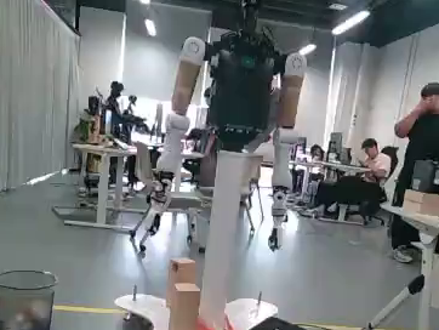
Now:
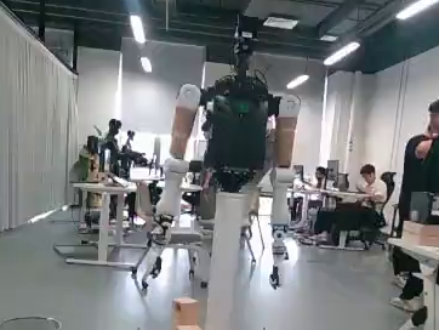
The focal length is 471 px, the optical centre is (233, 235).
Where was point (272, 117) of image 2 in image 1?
[277, 75]
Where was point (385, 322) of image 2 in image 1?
[381, 292]
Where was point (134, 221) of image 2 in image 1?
[133, 187]
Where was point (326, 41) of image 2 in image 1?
[335, 10]
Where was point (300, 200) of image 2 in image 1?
[301, 173]
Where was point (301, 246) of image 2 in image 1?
[300, 218]
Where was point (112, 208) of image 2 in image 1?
[111, 172]
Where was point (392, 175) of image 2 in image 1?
[395, 150]
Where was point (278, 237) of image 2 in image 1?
[278, 199]
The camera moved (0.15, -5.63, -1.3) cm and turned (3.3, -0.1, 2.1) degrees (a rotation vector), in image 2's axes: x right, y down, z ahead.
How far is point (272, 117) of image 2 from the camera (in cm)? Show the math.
Same point in image 1: (277, 75)
Lens distortion: small
Without the rotation = (277, 75) rotated by (-3.3, 0.1, -2.1) degrees = (272, 103)
Shift in y = 103 − 117 = -14 px
Pixels from centre = 103 − 235 = -132 px
Depth = (focal length × move down − pixels from centre × move ahead) / shift = (471 × (-5.63) − (-132) × (-1.3)) / (-14) = (-2651.73 − 171.6) / (-14) = -2823.33 / (-14) = 201.7 cm
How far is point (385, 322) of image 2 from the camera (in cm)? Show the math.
Same point in image 1: (381, 292)
Lens distortion: small
Without the rotation = (381, 292) rotated by (-3.3, 0.1, -2.1) degrees = (386, 314)
Shift in y = 314 − 322 = -8 px, too small to triangulate
Estimated depth ≈ 344.4 cm
